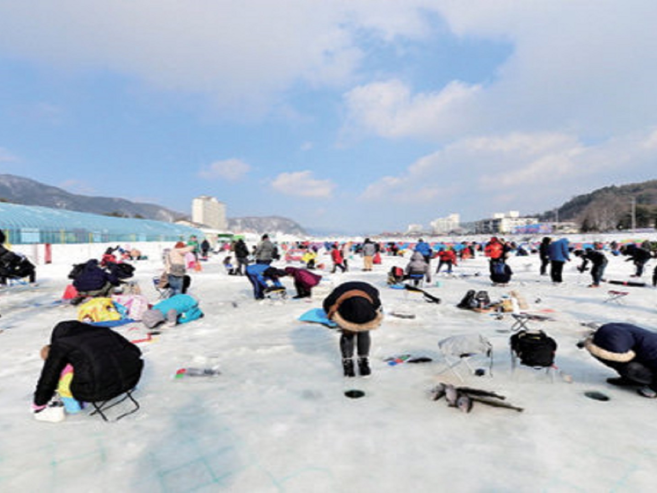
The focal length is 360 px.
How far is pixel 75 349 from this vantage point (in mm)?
3195

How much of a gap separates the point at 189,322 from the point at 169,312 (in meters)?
0.49

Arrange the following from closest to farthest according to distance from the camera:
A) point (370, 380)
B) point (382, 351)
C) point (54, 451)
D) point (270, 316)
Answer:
point (54, 451) < point (370, 380) < point (382, 351) < point (270, 316)

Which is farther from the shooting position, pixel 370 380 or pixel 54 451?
pixel 370 380

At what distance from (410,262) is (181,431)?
925 cm

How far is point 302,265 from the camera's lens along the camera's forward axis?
2243cm

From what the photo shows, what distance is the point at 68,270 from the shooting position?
19543 millimetres

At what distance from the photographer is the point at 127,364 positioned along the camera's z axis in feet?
11.4

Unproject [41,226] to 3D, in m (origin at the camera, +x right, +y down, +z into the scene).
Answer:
(-26.62, -1.82, 34.21)

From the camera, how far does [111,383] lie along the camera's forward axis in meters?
3.28

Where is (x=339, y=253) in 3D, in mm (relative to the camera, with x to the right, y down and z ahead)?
(607, 368, 18849)

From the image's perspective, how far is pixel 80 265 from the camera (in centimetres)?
1022

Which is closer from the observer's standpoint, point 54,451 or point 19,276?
point 54,451

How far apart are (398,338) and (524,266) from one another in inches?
657

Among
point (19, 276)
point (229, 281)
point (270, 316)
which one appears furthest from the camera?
point (229, 281)

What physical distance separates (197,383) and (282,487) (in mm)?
2316

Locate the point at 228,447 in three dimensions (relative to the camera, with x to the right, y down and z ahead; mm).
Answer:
(-808, 1645, 2948)

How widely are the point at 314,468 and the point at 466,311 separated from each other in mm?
6710

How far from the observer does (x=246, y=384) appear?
4.30 meters

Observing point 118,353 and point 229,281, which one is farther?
point 229,281

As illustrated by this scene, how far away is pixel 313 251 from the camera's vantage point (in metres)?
36.4

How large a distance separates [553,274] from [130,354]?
13.8 m

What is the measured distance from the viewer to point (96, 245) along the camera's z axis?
2825 centimetres
